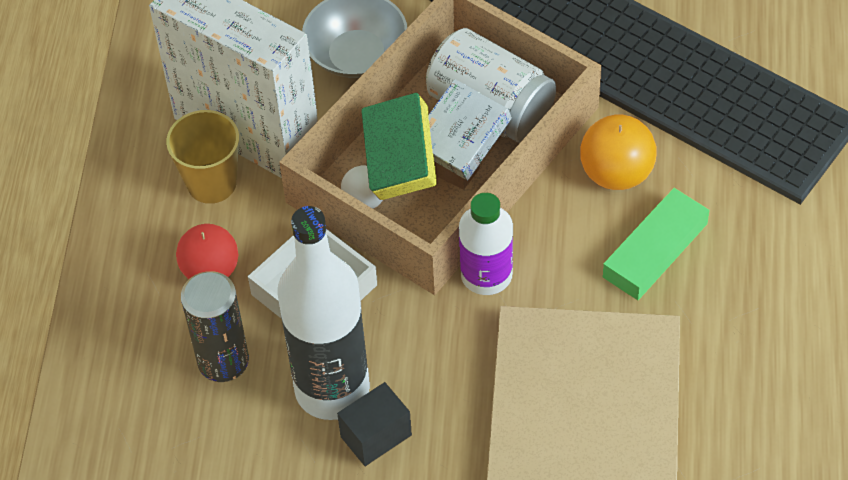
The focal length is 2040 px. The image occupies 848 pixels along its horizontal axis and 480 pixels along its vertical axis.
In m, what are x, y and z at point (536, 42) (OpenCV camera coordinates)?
(0.122, -0.214, 2.208)

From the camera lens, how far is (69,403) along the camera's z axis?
205.9 cm

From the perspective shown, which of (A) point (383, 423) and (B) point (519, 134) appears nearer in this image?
(A) point (383, 423)

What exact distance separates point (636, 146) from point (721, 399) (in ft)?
0.927

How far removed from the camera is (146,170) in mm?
2216

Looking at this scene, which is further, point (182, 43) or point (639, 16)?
point (639, 16)

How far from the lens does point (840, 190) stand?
85.48 inches

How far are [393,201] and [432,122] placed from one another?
98mm

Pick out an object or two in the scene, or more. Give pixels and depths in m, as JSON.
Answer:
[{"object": "block", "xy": [655, 244], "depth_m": 2.110}, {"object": "jar", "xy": [493, 79], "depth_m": 2.164}]

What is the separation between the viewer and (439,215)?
7.109 ft

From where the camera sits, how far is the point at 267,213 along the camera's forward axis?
2.179 meters

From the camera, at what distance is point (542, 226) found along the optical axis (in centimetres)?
215.8

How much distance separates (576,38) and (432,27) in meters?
0.164

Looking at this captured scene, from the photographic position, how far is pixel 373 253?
2137mm

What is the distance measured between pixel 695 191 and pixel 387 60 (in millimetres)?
359

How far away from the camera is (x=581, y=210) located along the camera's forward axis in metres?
2.168

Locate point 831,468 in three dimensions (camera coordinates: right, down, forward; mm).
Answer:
(398, 223, 1991)
